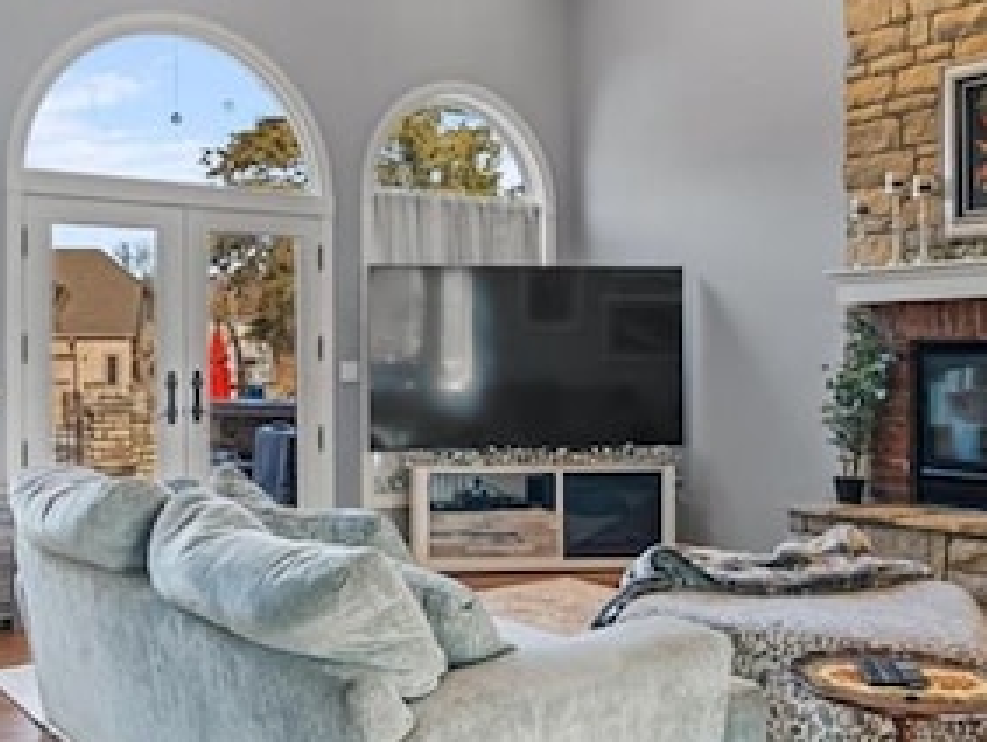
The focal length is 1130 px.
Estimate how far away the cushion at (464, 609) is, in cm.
231.2
